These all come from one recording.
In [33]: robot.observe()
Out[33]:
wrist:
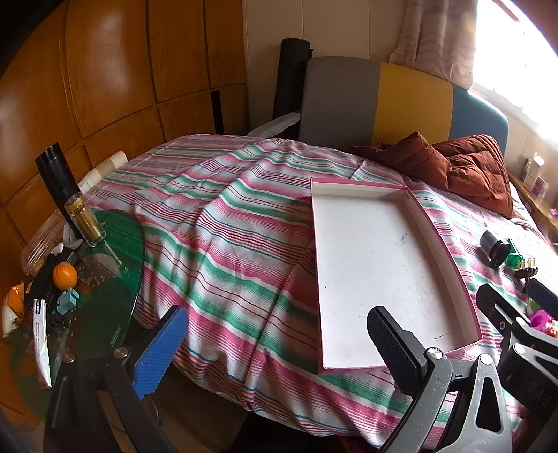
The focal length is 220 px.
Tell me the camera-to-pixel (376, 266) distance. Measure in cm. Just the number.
24.8
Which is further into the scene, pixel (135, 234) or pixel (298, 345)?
pixel (135, 234)
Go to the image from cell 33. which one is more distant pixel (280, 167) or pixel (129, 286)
pixel (280, 167)
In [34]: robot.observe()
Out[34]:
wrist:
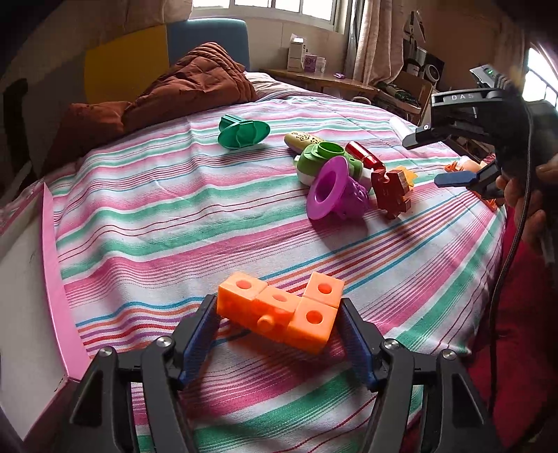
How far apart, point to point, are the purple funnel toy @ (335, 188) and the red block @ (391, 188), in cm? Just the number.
6.5
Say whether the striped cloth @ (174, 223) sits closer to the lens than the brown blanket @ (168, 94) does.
Yes.
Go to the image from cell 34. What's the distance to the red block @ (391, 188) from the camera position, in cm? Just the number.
17.1
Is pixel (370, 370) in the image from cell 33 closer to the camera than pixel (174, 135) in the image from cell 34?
Yes.
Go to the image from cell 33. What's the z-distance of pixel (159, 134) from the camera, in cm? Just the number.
78.1
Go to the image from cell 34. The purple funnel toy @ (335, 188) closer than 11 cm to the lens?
No.
